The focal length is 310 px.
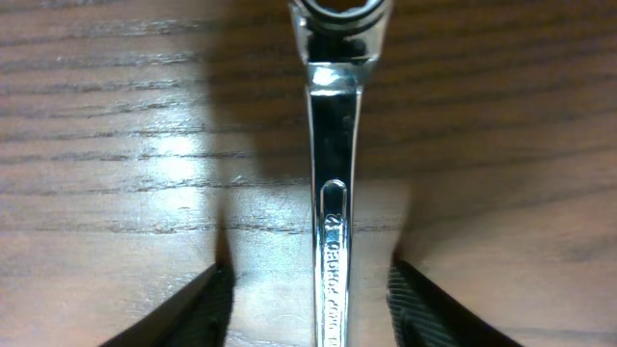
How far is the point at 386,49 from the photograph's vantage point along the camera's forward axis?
0.212 ft

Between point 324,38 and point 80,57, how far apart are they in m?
0.051

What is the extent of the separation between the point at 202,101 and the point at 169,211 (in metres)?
0.033

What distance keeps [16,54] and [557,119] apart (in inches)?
4.68

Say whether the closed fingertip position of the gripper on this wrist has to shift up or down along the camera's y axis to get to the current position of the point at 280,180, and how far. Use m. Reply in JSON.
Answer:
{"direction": "up", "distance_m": 0.033}

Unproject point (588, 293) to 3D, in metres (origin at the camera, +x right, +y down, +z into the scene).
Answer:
(0.094, 0.040, 0.103)

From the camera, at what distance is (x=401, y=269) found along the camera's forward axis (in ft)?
0.283

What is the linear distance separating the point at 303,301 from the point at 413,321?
3.8 cm

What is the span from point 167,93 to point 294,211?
0.042m

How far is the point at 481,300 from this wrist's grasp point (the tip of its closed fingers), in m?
0.060

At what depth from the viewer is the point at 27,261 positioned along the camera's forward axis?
0.092 metres

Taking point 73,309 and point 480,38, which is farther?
point 73,309

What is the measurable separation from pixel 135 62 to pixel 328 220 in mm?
55

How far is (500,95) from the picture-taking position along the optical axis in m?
0.070

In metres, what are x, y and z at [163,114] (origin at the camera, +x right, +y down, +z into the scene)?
(-0.032, -0.013, 0.071)

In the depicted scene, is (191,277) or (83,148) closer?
(83,148)

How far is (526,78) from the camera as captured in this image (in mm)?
68

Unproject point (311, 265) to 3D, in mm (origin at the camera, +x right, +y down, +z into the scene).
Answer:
(2, 28, 95)

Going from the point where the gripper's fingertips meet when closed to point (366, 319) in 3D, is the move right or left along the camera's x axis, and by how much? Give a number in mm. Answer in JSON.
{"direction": "right", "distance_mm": 21}

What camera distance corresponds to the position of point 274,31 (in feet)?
0.205

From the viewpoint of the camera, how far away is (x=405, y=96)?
2.73 inches

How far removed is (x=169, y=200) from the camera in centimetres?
8.2

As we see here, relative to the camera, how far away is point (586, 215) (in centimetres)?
8.7

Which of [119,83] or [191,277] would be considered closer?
[119,83]

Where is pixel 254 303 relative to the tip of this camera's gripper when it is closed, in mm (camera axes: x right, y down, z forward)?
(-17, 8, 8)
